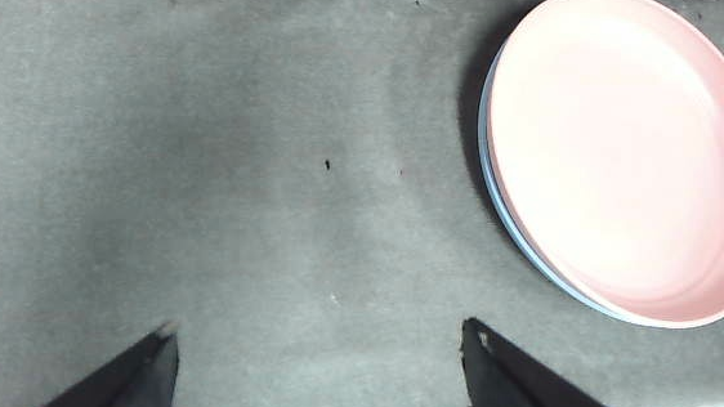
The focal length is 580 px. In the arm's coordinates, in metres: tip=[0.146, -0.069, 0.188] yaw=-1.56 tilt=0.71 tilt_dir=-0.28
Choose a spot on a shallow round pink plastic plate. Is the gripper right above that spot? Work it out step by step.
Shallow round pink plastic plate: at (602, 111)
Where the gripper would land: (241, 368)
Gap right in the image ≈ 0.222 m
Gap up in the image ≈ 0.158 m
Image right, in the arm's axes = (cos(yaw), sin(yaw)) = (cos(-1.56), sin(-1.56)) = (0.011, -1.000)
Image up, in the arm's axes = (-sin(yaw), cos(yaw)) = (1.000, 0.011)
Move = gap right * image right + gap up * image up = 0.222 * (0.011, -1.000) + 0.158 * (1.000, 0.011) = (0.160, -0.220) m
New position = tip + move = (0.146, -0.069) + (0.160, -0.220) = (0.306, -0.289) m
Distance to move = sqrt(0.160^2 + (-0.220)^2) = 0.272 m
Lined up (within 0.02 m)? 0.272 >= 0.02, so no
